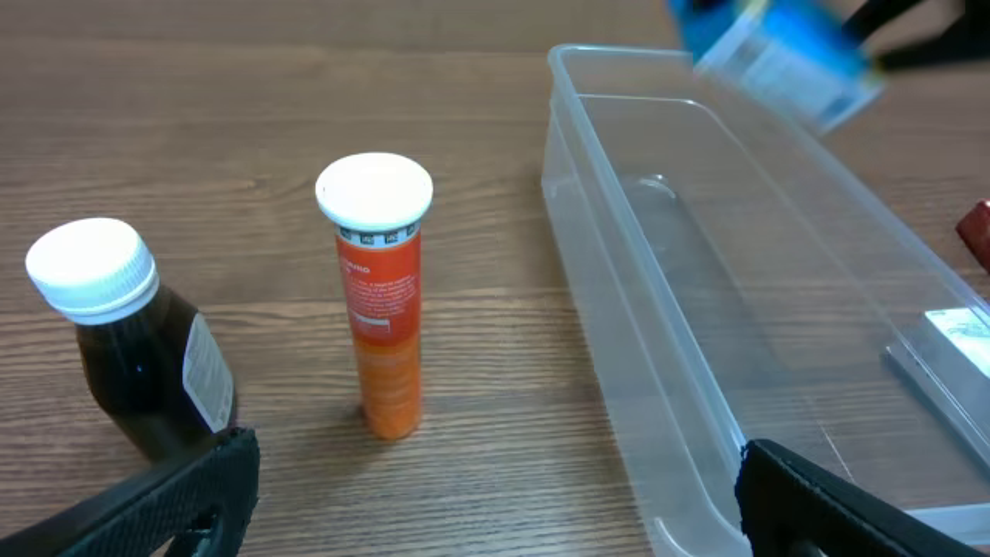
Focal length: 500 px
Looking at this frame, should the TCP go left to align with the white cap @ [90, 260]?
yes
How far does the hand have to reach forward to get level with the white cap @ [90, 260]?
The white cap @ [90, 260]: 6.6 cm.
